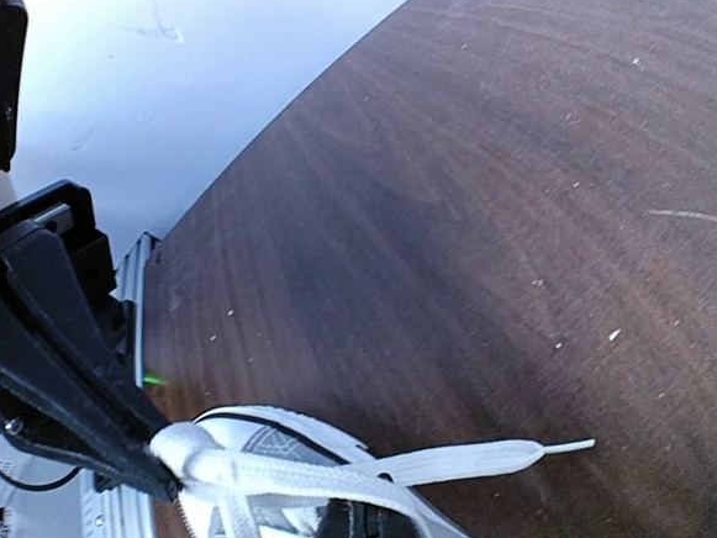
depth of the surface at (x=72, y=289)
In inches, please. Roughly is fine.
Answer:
4
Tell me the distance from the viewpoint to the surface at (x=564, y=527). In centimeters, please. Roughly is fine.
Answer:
11
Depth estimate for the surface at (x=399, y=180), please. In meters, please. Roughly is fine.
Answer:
0.24
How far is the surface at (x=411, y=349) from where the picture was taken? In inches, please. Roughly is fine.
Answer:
7
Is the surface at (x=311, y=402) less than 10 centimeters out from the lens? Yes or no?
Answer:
no
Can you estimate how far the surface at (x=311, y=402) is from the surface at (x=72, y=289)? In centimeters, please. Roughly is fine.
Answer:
13
